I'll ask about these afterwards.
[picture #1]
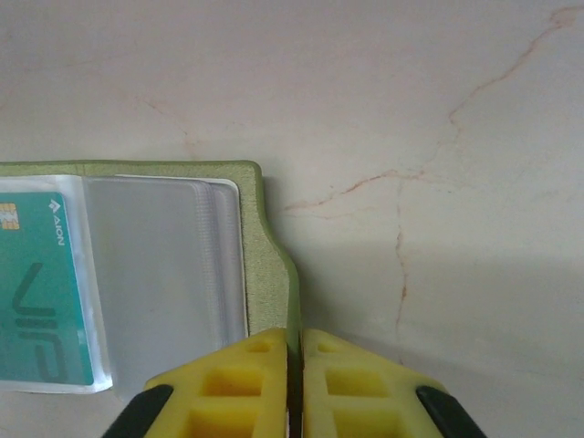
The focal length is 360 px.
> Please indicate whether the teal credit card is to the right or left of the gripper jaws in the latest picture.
Left.
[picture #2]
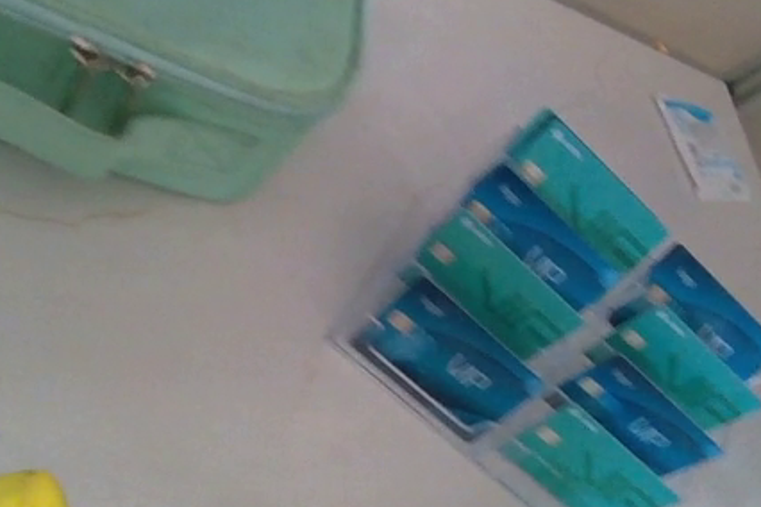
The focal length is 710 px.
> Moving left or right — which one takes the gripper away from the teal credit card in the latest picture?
Left.
